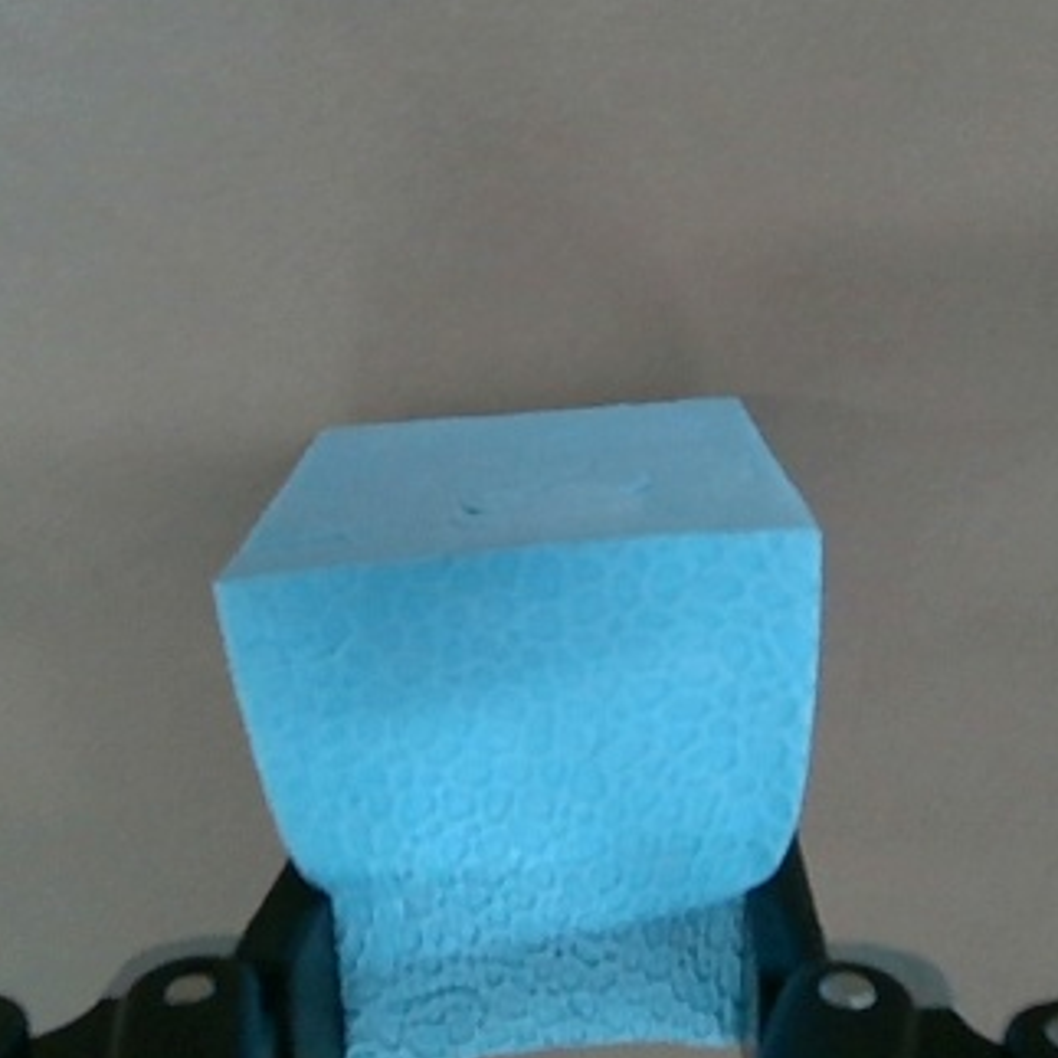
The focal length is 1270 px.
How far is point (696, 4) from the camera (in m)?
0.17
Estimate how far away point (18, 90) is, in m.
0.17
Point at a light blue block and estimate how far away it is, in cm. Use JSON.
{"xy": [522, 633], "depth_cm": 12.6}
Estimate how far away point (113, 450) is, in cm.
18.3
